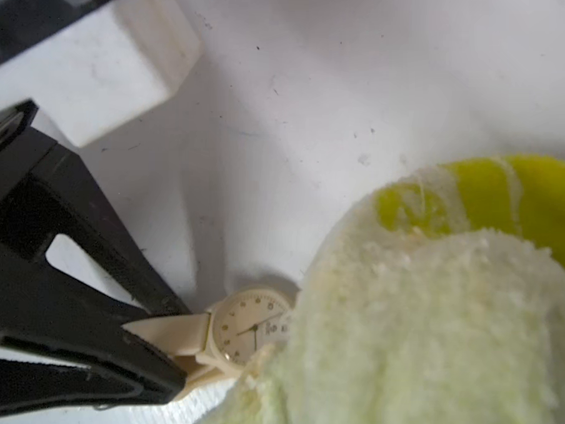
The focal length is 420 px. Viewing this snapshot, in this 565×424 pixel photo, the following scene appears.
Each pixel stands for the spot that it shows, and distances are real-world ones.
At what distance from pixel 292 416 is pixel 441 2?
6.35 inches

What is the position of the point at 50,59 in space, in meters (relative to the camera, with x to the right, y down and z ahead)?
(-0.043, -0.027, 0.084)

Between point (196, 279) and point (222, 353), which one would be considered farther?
point (196, 279)

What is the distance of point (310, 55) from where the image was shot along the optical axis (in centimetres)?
18.4

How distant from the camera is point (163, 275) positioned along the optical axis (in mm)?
192

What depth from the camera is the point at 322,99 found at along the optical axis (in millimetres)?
179

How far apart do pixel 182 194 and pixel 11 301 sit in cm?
8.1

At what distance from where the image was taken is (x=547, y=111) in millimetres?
147

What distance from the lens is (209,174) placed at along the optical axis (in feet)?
0.629

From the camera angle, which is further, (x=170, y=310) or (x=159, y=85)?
(x=170, y=310)

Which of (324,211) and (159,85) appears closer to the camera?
(159,85)

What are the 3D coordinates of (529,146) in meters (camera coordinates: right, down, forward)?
(0.095, -0.023, 0.148)

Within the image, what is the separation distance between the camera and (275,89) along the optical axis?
0.614ft

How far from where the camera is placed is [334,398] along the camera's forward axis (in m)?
0.076

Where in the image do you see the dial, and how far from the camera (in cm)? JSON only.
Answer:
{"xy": [252, 323], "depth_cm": 15.9}

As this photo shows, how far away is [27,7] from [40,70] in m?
0.011

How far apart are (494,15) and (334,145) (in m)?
0.085

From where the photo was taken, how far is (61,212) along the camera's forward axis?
0.489ft
